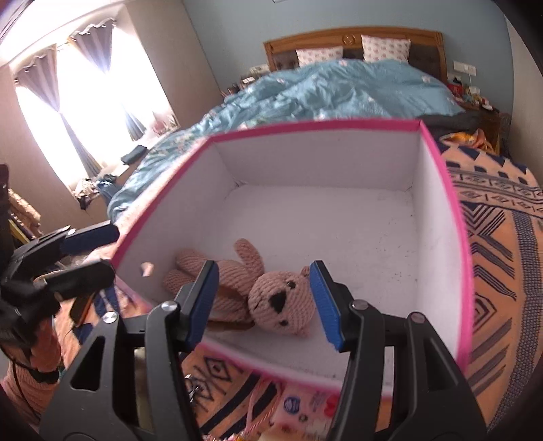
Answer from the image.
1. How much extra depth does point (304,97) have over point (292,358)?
Roughly 71.6 centimeters.
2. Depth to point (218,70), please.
Roughly 227.8 centimeters.
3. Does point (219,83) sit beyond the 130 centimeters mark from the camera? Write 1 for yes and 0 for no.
1
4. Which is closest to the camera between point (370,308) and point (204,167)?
Point (370,308).
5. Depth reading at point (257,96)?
Roughly 131.3 centimeters.
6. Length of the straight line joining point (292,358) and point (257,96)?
Roughly 149.9 centimeters.
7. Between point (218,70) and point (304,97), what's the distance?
Roughly 210.7 centimeters.
